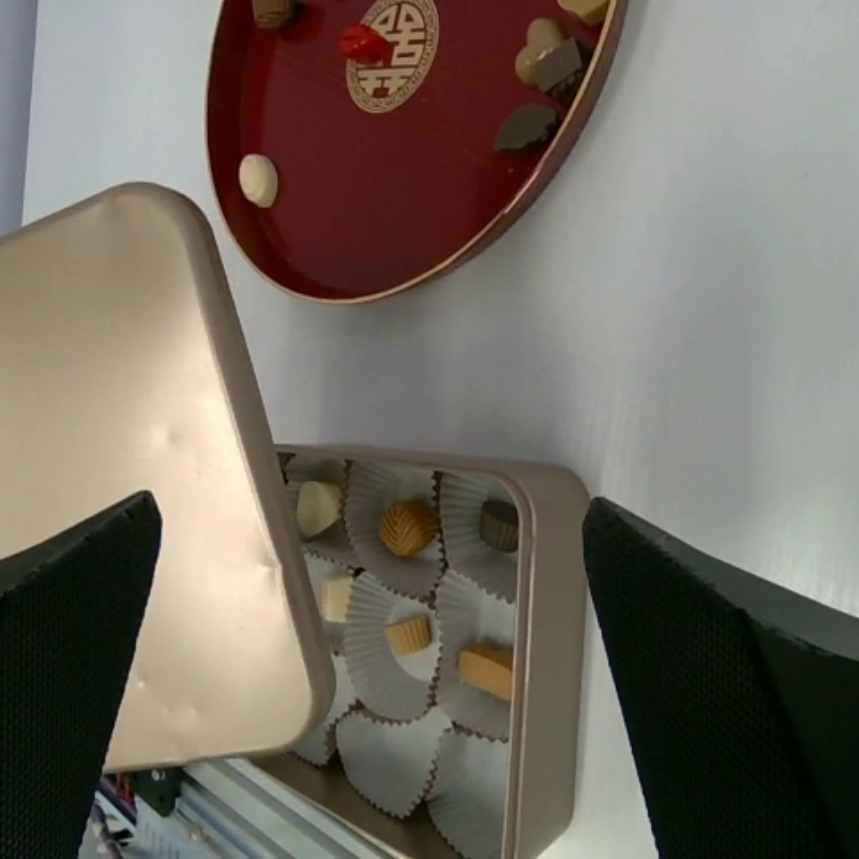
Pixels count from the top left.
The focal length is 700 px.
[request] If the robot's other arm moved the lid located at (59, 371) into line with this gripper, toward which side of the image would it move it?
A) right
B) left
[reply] A
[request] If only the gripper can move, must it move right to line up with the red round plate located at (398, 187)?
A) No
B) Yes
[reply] B
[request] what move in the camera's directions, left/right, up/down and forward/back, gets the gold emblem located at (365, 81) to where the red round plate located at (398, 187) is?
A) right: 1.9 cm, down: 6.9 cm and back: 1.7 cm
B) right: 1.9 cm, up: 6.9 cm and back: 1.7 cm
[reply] A
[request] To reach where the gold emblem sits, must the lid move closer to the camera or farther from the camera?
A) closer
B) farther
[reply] B
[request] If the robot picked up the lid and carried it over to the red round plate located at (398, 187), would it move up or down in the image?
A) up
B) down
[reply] A
